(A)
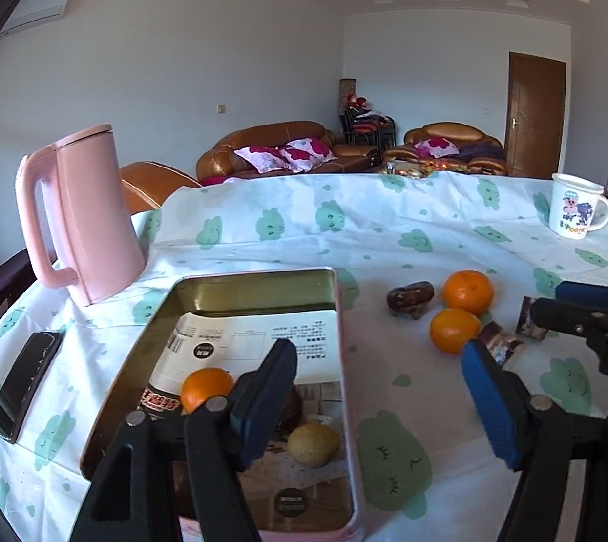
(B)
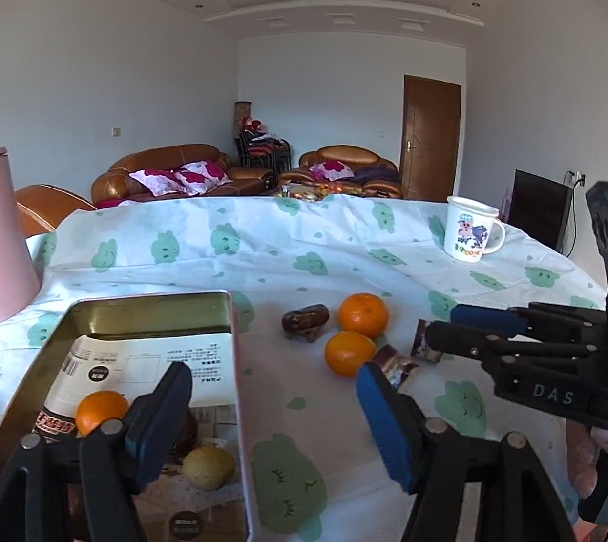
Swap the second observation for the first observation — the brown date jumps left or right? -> right
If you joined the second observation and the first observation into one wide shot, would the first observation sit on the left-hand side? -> yes
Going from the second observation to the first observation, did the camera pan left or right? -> left
